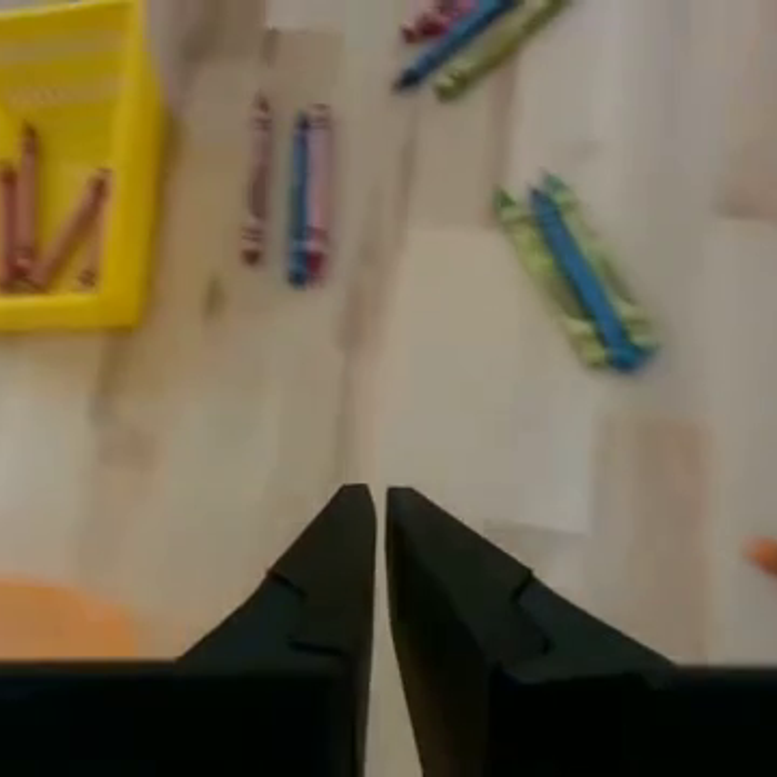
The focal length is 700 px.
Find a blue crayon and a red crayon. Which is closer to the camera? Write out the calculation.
Blue crayon: at (624, 355), depth ≈ 27.9 cm
Red crayon: at (255, 219), depth ≈ 32.8 cm
Depths: 27.9 < 32.8
Closer: blue crayon
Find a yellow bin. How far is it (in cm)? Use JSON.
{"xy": [48, 67], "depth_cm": 34.5}
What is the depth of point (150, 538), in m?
0.30
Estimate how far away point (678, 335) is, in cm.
28.4
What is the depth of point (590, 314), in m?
0.29
